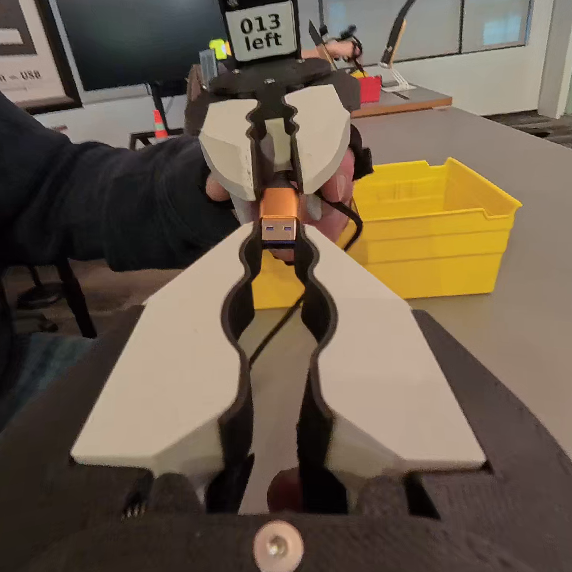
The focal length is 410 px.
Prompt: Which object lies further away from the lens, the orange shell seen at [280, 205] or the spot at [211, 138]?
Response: The spot at [211, 138].

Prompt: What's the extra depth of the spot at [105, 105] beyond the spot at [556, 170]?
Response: 350.7 centimeters.

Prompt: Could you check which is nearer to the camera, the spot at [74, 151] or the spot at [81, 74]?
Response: The spot at [74, 151].

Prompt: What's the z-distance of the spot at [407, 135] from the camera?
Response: 129.8 centimeters.

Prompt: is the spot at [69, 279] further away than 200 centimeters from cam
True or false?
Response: False.

